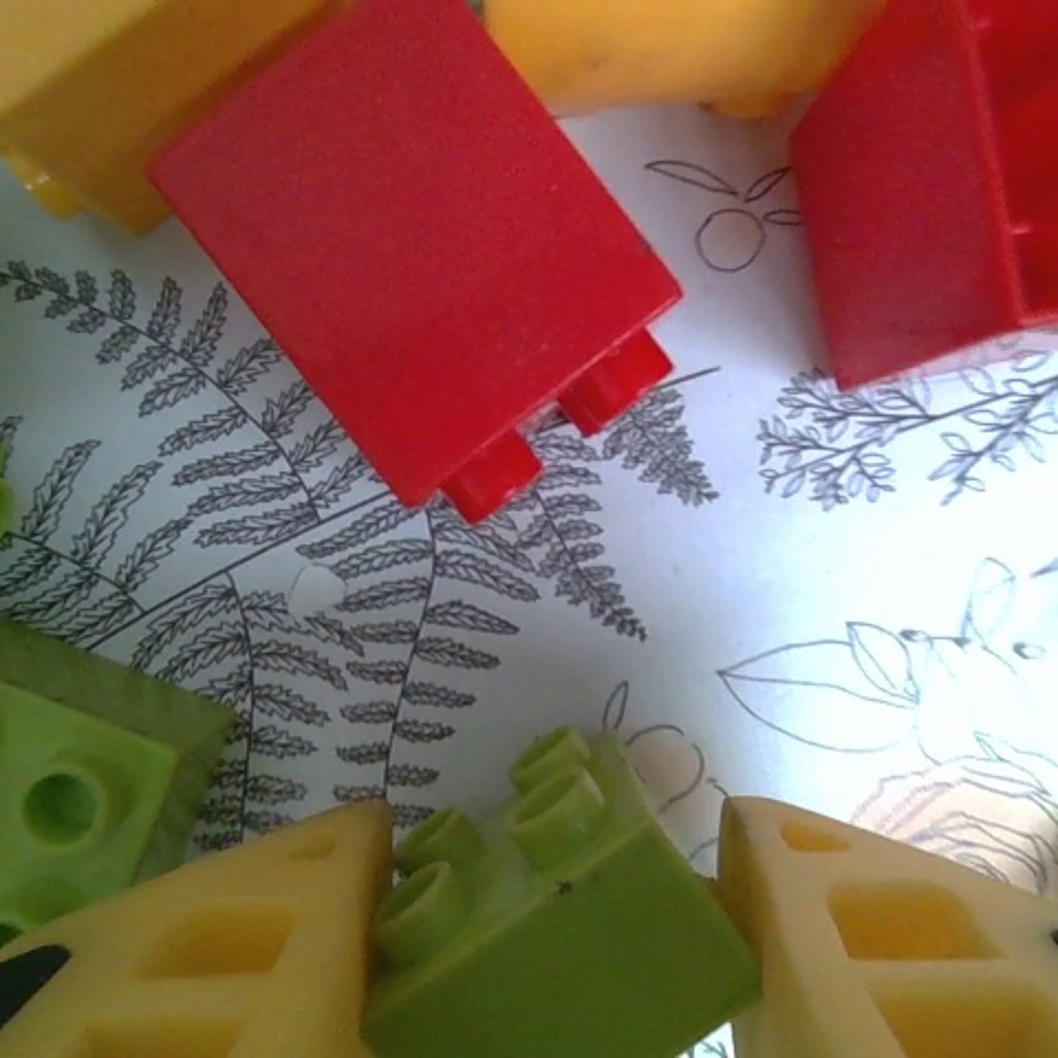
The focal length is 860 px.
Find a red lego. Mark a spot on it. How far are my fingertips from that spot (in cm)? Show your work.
Where the fingertips would meet: at (557, 844), depth ≈ 9.4 cm
Red lego: at (384, 192), depth ≈ 7.5 cm
Forward = object depth - fingertip depth = 7.5 - 9.4 = -1.9 cm
Right of the fingertips ≈ -1.5 cm
Down from the fingertips ≈ -6.4 cm
Total distance = sqrt(forward^2 + right^2 + down^2) = sqrt((-1.9)^2 + (-1.5)^2 + (-6.4)^2) = 6.8 cm
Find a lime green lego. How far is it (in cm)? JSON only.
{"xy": [27, 776], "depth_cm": 8.5}
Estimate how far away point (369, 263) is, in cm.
7.5
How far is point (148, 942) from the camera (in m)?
0.07
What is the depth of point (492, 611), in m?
0.11
